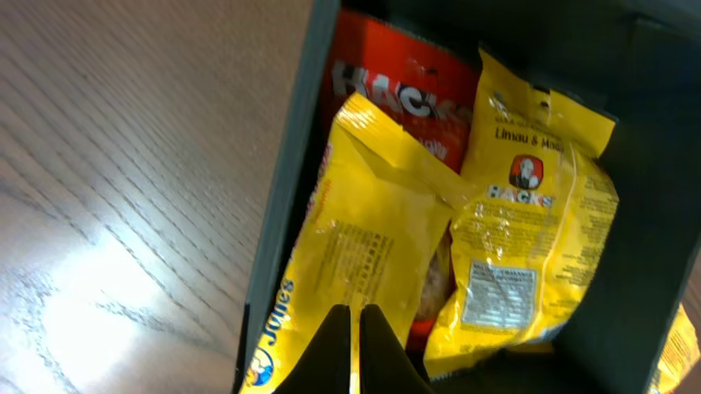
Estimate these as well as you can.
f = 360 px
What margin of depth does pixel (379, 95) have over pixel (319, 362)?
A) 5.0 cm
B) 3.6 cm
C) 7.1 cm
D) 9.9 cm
D

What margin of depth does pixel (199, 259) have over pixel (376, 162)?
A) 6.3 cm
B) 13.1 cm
A

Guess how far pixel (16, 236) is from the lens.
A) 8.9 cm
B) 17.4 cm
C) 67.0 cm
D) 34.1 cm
B

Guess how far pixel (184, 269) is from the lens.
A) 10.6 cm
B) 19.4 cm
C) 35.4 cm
B

